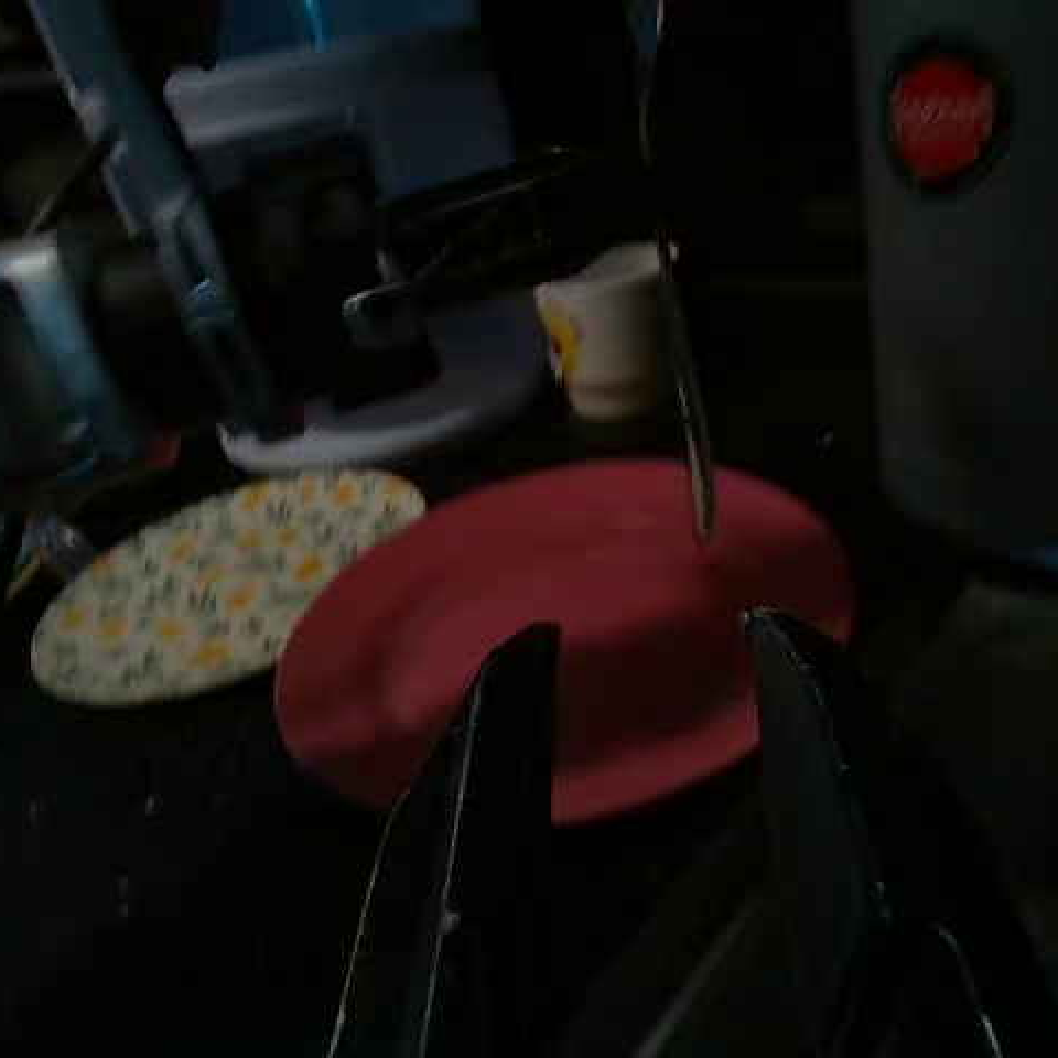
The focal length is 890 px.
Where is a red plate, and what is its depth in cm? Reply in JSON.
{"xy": [589, 549], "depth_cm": 38.8}
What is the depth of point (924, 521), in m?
0.36
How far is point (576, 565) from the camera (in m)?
0.38
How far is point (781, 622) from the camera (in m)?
0.10
